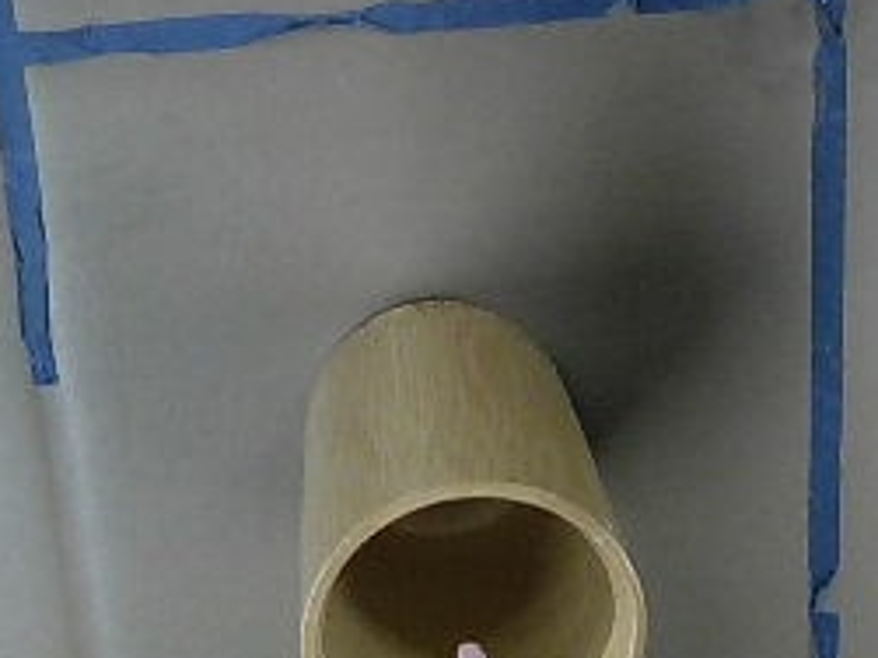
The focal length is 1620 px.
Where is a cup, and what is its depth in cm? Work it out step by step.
Pixel: (404, 474)
Edge pixels: (302, 539), (617, 539)
Size in the image = 617 - 302 = 315 px
Physical size ≈ 7.6 cm
Distance from the camera = focal length · physical size / size in the image = 1620 · 7.6 / 315 = 39.1 cm
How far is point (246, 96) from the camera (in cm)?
46.6
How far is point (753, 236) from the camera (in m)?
0.49
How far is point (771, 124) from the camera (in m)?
0.48
